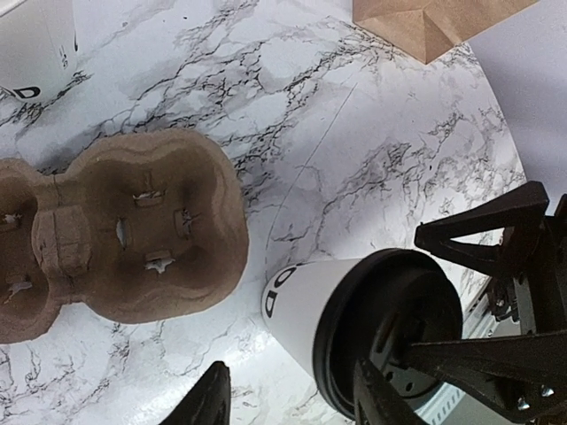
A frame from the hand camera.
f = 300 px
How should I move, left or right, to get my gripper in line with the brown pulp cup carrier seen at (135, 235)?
left
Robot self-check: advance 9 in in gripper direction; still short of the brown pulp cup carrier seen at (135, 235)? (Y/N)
N
